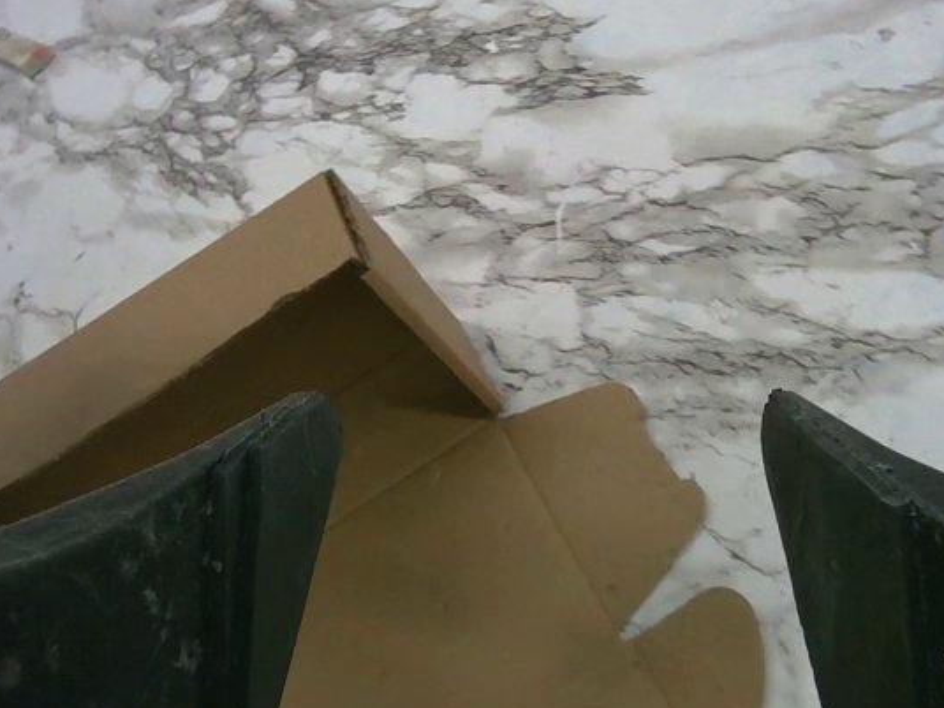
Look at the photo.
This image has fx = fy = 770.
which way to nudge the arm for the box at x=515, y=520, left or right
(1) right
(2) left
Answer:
2
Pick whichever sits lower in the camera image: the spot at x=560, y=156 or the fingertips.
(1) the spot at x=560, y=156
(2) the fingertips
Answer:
2
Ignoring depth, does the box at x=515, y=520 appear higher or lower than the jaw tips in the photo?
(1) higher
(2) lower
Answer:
2
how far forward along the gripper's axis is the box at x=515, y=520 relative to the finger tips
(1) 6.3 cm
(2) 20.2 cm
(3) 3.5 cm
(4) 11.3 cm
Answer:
3
